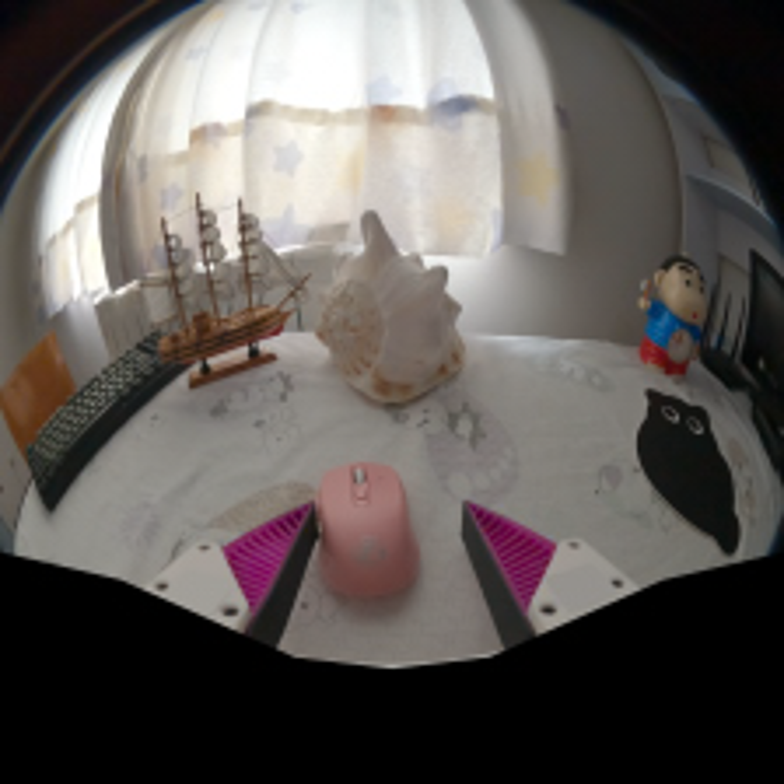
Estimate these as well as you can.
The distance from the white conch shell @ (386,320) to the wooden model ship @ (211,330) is 22 centimetres.
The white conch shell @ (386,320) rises 16 centimetres from the table.
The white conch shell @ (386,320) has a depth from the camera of 30 centimetres.
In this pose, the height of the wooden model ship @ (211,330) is 20 centimetres.
